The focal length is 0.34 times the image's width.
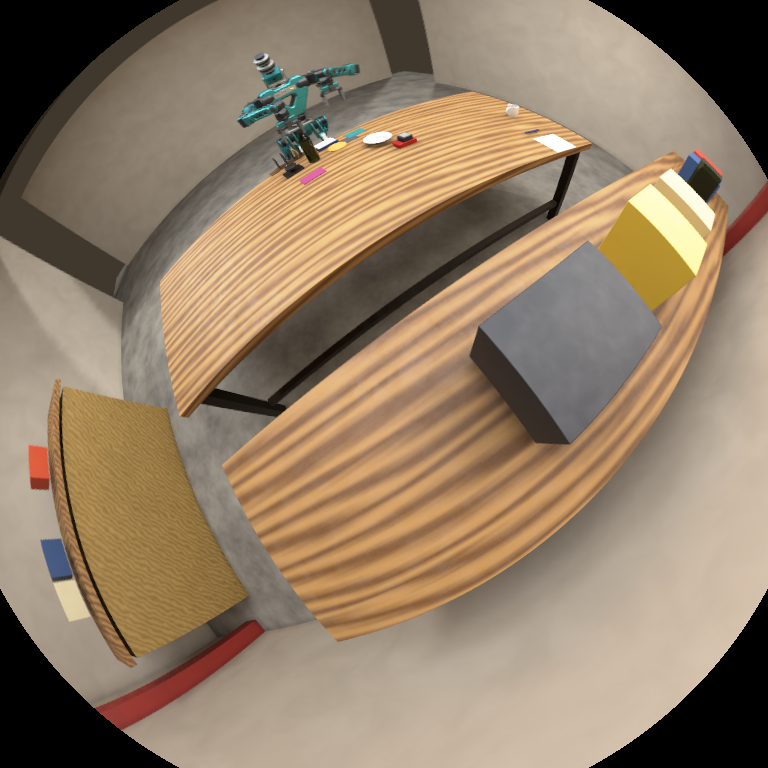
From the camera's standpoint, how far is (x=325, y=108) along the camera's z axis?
2.697 metres

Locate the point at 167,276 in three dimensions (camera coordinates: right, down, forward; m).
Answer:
(-1.313, -0.652, 1.113)

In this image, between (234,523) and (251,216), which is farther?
(234,523)

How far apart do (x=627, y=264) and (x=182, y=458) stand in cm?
284.5

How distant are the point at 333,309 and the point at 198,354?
3.109 feet

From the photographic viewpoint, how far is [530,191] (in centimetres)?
152.5

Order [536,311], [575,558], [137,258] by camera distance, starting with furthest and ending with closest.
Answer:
1. [137,258]
2. [575,558]
3. [536,311]

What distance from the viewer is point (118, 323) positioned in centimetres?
252.3

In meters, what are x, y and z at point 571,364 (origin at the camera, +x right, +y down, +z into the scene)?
(0.275, -0.029, 0.316)

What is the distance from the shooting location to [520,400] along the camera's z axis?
38.8cm

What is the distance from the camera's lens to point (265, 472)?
0.570 m

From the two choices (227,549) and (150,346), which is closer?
(227,549)

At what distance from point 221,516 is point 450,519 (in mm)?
1880

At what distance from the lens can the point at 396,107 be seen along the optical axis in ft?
7.342

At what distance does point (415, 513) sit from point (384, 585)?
0.194 metres

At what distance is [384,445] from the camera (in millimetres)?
524

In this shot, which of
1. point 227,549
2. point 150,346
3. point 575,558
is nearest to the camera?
point 575,558

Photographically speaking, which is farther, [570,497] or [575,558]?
[575,558]

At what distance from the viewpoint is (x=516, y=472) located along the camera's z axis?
0.455 meters

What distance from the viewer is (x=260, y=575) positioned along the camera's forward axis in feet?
4.546

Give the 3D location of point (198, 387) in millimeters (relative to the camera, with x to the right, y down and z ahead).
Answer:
(-722, 14, 844)

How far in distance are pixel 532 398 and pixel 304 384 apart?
1.430 meters

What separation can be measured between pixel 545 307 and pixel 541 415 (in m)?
0.166
